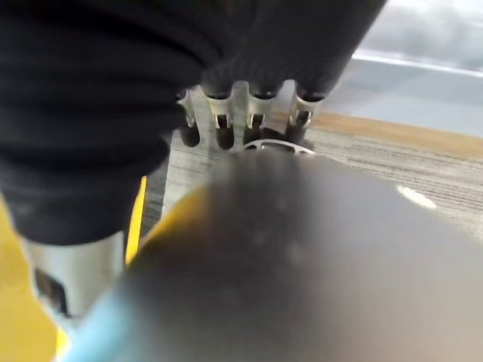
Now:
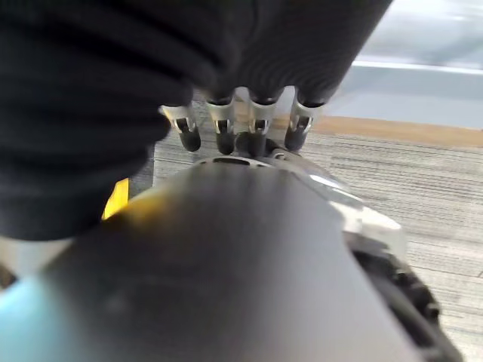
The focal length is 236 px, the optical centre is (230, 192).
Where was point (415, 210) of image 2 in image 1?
hidden
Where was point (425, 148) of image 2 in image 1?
[442, 156]
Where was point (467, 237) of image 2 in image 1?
hidden
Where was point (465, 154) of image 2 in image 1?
[481, 166]
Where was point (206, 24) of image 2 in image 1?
on the gripper
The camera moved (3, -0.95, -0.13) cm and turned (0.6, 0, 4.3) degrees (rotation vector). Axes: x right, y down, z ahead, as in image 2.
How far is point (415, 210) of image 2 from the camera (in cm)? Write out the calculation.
Same point in image 1: hidden, so can't triangulate
Estimated depth ≈ 53.7 cm
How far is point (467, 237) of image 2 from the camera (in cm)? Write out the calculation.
Same point in image 1: hidden, so can't triangulate
Estimated depth ≈ 52.3 cm
